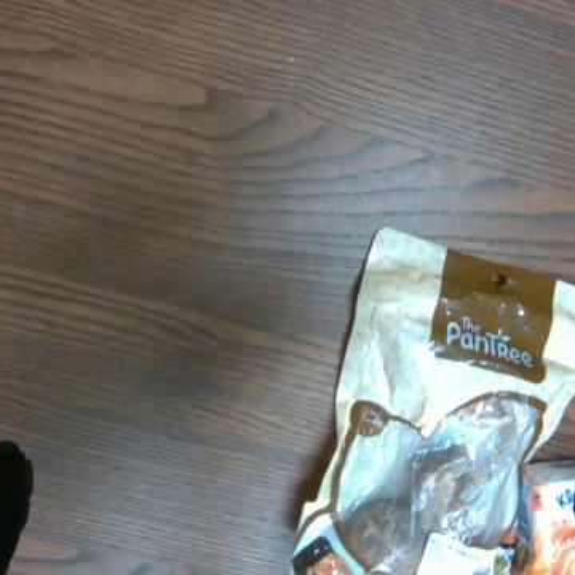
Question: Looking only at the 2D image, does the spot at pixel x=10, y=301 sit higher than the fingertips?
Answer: Yep

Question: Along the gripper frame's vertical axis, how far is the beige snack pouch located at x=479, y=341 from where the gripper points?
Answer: 8.0 cm down

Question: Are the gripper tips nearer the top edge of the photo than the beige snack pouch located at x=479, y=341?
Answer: Nope

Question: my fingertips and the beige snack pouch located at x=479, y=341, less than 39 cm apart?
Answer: Yep

